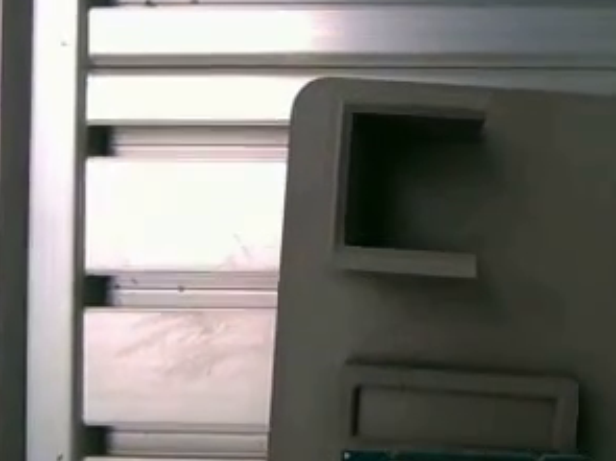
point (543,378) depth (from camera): 196 millimetres
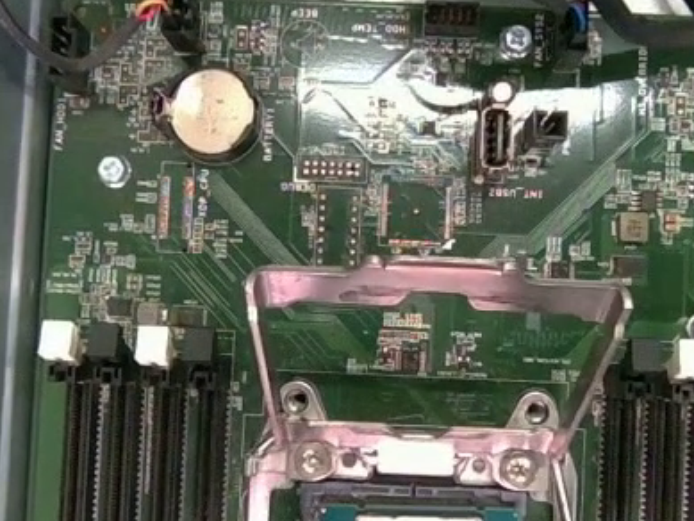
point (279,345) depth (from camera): 167 millimetres
